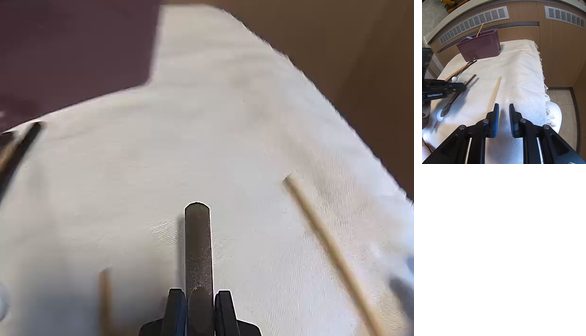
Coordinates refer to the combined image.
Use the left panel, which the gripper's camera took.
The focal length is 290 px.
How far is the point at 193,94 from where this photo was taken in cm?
23.2

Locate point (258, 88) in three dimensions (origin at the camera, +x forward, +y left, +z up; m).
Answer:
(0.241, -0.043, 0.069)

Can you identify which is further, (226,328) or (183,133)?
(183,133)

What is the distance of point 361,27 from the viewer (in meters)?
0.57

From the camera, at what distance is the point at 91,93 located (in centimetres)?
20.7

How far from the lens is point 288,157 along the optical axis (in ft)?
0.66

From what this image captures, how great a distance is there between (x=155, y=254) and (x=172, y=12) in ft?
1.00

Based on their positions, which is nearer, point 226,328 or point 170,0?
point 226,328

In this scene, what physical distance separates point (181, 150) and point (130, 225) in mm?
63

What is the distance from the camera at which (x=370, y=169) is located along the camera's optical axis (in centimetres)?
20.7

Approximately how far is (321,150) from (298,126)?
1.01 inches

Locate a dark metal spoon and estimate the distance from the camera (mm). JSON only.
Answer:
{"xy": [200, 279], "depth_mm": 118}

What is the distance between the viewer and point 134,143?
0.616 ft

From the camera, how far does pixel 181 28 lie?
30.2cm

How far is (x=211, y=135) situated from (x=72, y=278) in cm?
12.9

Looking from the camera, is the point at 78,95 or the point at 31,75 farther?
the point at 78,95

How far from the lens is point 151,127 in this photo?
0.657ft

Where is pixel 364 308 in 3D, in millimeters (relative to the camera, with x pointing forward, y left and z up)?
(140, -94, -78)
